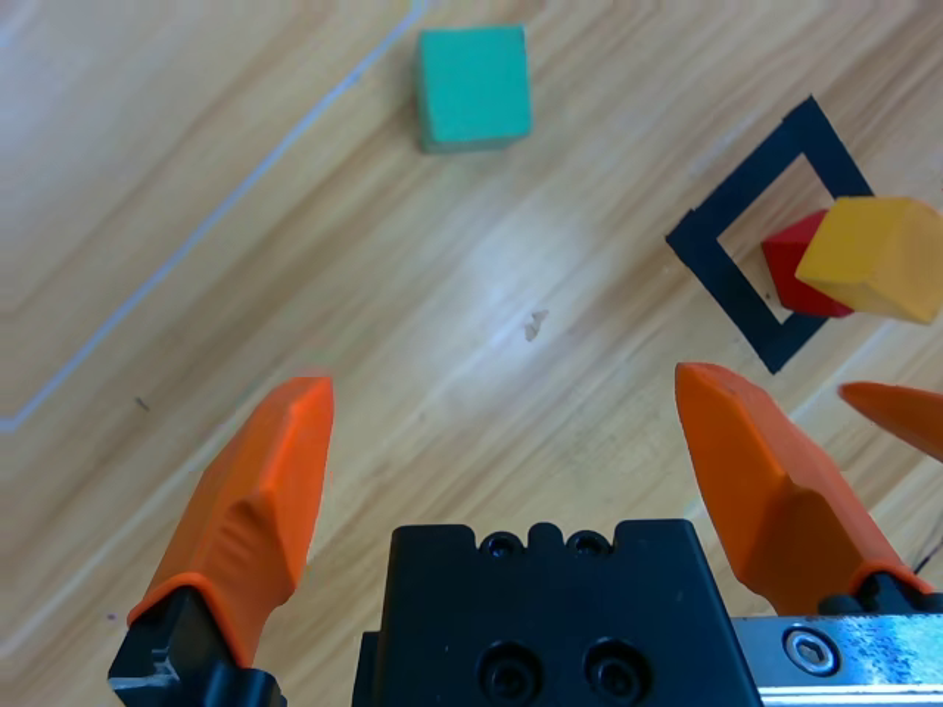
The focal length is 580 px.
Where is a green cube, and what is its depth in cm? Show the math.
Position in the image: (472, 87)
Edge pixels: (417, 92), (529, 86)
Apparent size = √((529 − 417)² + (92 − 86)²) = 112 px
True size ≈ 4.3 cm
Depth = focal length × true size / apparent size = 580 × 4.3 / 112 = 22.3 cm
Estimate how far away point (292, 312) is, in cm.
26.5
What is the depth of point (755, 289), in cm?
30.4
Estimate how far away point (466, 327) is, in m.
0.281
